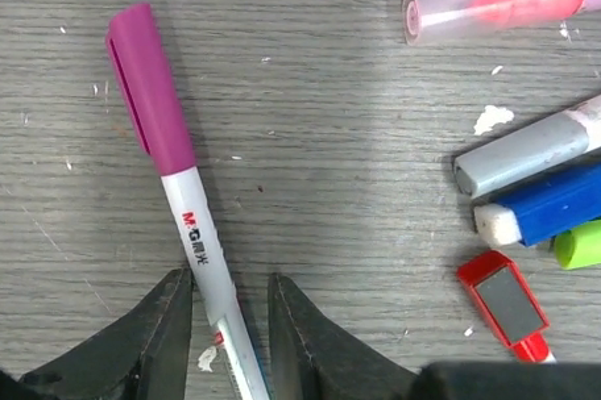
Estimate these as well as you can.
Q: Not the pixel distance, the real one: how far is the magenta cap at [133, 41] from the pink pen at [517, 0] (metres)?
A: about 0.092 m
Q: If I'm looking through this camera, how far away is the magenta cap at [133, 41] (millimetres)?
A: about 125 mm
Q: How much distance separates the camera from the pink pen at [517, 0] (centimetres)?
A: about 12.1 cm
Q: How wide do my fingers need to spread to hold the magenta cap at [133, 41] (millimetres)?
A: about 13 mm
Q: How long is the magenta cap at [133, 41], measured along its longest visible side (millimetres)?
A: about 41 mm
